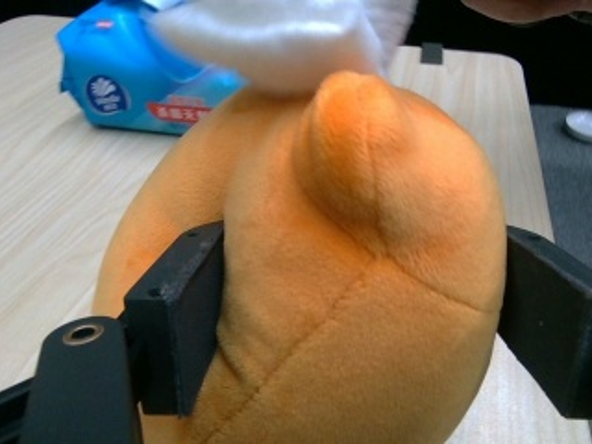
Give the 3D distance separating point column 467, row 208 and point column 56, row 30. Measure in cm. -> roughly 56.0 cm
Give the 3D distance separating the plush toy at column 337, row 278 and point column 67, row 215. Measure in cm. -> roughly 23.0 cm
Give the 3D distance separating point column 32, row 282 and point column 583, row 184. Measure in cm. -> roughly 143.4 cm
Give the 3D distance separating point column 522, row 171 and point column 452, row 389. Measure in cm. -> roughly 22.8 cm
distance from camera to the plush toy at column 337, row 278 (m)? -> About 0.070 m.
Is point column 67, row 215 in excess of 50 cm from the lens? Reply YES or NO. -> NO
